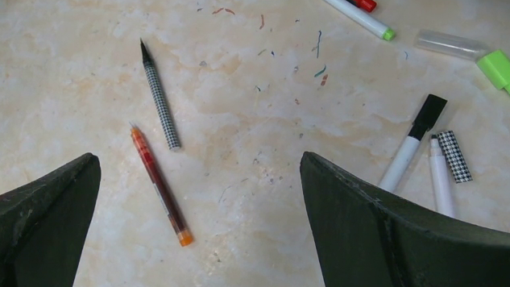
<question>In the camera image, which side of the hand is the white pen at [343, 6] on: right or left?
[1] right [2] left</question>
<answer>[1]</answer>
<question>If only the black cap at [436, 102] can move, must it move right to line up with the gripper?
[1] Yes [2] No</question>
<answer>[2]</answer>
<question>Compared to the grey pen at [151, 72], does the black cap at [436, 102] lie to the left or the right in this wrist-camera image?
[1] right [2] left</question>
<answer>[1]</answer>
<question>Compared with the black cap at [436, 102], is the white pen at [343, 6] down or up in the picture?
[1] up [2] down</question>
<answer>[1]</answer>
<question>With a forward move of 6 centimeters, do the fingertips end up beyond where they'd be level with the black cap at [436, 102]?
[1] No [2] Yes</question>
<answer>[1]</answer>
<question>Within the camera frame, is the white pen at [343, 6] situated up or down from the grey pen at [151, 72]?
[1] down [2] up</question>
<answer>[2]</answer>
